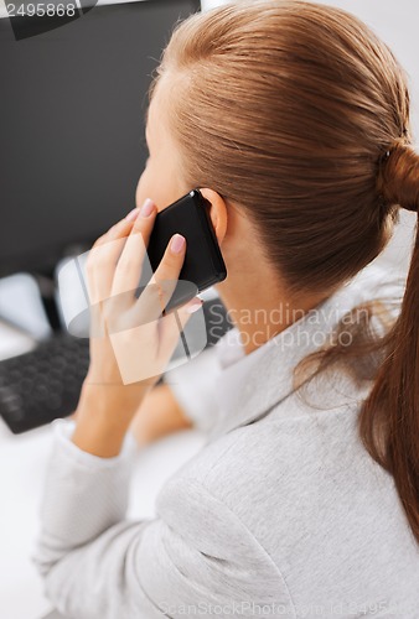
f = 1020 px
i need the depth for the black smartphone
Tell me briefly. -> From the lens, the black smartphone is about 767 mm away.
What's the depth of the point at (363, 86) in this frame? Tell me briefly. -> The camera sees the point at (363, 86) at a depth of 701 mm.
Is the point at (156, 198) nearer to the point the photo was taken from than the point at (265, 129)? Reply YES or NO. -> NO
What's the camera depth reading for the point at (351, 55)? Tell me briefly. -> The camera sees the point at (351, 55) at a depth of 701 mm.
